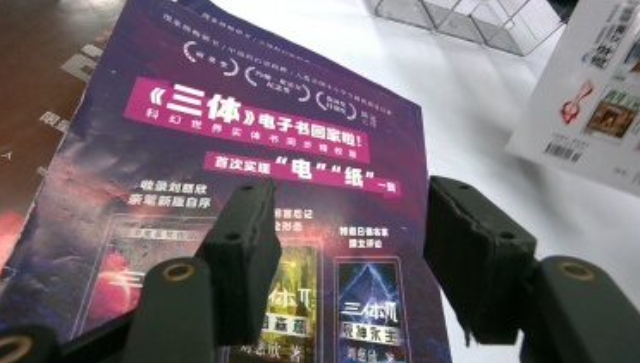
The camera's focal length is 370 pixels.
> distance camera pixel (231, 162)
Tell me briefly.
From the viewpoint of this photo, pixel (231, 162) is 6.7 inches away.
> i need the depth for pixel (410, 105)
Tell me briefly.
The camera is separated from pixel (410, 105) by 11.0 inches.
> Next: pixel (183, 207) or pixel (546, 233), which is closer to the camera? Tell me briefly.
Between pixel (183, 207) and pixel (546, 233), the one that comes first in depth is pixel (183, 207).
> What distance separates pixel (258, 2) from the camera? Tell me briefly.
Pixel (258, 2) lies at roughly 10.9 inches from the camera.
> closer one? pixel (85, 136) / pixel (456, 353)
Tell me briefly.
Between pixel (85, 136) and pixel (456, 353), the lens is nearest to pixel (85, 136).
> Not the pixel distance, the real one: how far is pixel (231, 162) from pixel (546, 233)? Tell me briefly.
The 3D distance between pixel (231, 162) and pixel (546, 233) comes to 10.2 inches.
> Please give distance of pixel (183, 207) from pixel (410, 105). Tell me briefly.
Pixel (183, 207) and pixel (410, 105) sit about 7.5 inches from each other.
